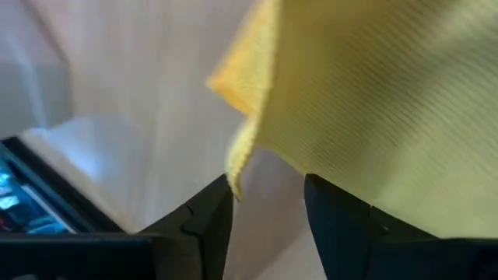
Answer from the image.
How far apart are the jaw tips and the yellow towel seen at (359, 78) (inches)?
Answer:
2 in
